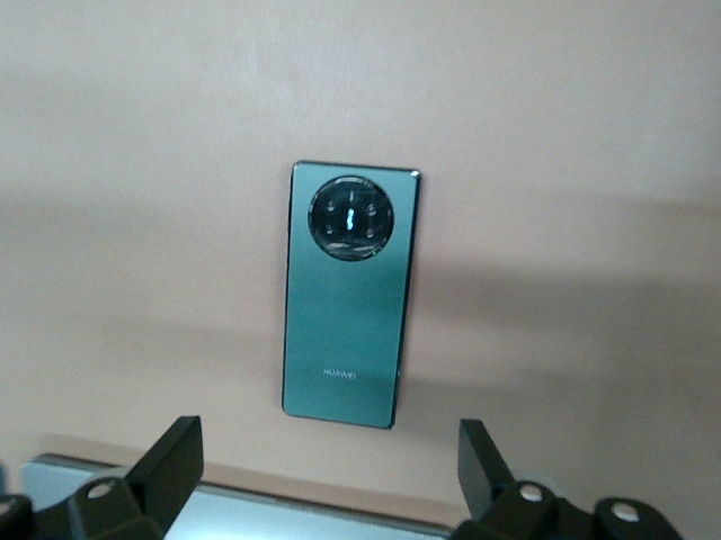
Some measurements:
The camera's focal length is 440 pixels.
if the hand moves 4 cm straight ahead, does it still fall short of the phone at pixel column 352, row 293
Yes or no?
Yes.
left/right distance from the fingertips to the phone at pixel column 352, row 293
The left/right gap between the gripper fingers and the phone at pixel column 352, row 293 measures 0.5 cm right.
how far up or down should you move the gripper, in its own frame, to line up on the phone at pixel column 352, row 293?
Seen from the wrist camera, the phone at pixel column 352, row 293 sits off the gripper axis vertically, at 3.6 cm up.
